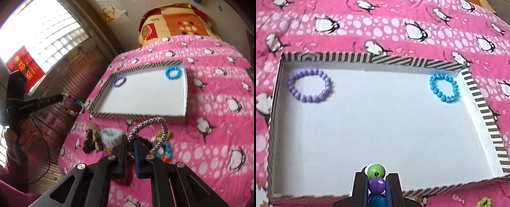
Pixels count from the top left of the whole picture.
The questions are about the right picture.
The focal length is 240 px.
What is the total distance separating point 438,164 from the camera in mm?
333

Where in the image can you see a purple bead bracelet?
(310, 89)

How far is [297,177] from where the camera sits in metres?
0.273

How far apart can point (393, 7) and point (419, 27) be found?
0.078 m

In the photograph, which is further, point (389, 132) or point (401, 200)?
point (389, 132)

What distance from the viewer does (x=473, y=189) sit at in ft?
1.047

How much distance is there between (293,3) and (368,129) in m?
0.343

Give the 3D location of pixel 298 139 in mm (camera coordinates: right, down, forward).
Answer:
(-112, 46, 304)

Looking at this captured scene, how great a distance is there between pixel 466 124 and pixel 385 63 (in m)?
0.172

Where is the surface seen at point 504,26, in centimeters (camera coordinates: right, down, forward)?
(37.5, -24.4, 65.9)

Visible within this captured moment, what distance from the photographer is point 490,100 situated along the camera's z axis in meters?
0.454

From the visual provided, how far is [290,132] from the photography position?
307 mm

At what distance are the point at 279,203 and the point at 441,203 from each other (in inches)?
8.12

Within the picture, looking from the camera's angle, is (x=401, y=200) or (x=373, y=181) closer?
(x=401, y=200)

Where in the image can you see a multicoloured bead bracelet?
[376, 183]

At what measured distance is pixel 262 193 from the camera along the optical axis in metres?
0.250

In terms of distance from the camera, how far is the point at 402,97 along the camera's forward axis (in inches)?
15.57

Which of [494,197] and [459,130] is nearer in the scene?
[494,197]

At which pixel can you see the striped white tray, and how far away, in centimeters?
(486, 118), 38.0 centimeters

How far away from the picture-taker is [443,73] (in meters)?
0.449

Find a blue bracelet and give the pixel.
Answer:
[443, 88]
